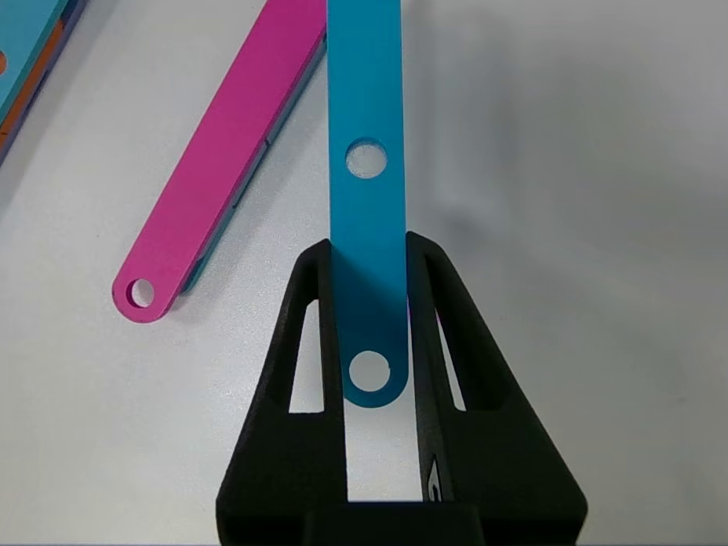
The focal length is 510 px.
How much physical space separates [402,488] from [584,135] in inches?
4.87

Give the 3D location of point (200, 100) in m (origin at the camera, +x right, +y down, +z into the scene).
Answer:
(-0.054, -0.057, 0.166)

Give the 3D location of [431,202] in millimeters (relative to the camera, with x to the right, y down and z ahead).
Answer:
(21, -22, 162)

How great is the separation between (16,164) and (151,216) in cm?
6.0

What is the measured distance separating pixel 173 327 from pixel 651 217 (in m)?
0.155

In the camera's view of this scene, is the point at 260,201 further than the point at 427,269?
Yes

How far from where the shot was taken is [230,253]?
0.167m

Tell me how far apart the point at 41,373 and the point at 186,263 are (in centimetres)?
7.2

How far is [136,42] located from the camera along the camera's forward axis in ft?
0.547

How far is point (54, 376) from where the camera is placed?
0.172 metres

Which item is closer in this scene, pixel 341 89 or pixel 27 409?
pixel 341 89

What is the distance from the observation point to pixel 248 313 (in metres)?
0.167

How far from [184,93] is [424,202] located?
0.285 feet

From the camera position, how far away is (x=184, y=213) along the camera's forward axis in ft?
0.512

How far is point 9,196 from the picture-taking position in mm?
171

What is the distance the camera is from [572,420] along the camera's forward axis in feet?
0.529

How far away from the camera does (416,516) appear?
0.064 metres

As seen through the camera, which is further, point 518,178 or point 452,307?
point 518,178

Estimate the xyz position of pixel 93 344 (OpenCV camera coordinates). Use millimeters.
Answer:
(-94, 25, 171)

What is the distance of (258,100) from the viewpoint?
15.3 centimetres

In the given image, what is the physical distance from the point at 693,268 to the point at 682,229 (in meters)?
0.012
